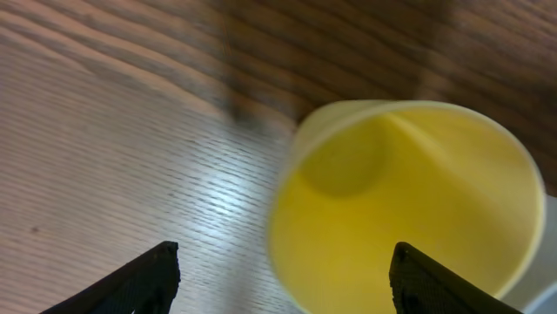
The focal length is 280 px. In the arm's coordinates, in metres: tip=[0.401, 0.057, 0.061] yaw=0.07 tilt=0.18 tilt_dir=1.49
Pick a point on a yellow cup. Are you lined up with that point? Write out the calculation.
Yellow cup: pixel (409, 200)
Going straight down, the gripper lands at: (276, 182)
Error right in the picture ≈ 0.059 m
Error up in the picture ≈ 0.006 m (measured in the arm's xy plane; from this camera angle, the point appears below the landing spot)
Picture right, in the arm's axes = (cos(yaw), sin(yaw)) = (cos(0.07), sin(0.07)) = (0.998, 0.070)
Picture up, in the arm's axes = (-sin(yaw), cos(yaw)) = (-0.070, 0.998)
Move = error right · picture right + error up · picture up = 0.059 · (0.998, 0.070) + 0.006 · (-0.070, 0.998) = (0.058, 0.010) m
Target = tip + move = (0.401, 0.057) + (0.058, 0.010) = (0.459, 0.067) m
Distance to move = √(0.058² + 0.010²) = 0.059 m
Lined up (within 0.02 m)? 0.059 ≥ 0.02, so no
